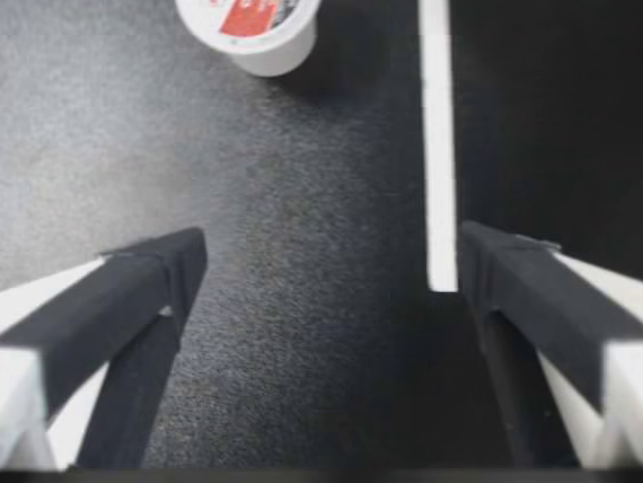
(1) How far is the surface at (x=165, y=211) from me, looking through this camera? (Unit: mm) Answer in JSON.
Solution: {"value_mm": 268}
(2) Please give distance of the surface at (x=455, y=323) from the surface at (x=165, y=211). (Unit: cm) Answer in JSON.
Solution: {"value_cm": 11.4}
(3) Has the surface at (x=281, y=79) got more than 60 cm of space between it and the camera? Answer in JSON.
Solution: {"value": false}
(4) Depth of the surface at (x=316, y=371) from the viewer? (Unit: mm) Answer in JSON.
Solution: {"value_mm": 257}
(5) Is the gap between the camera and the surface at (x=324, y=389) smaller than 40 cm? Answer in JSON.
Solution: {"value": true}
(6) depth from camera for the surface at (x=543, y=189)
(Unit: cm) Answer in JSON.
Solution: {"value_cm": 25.9}
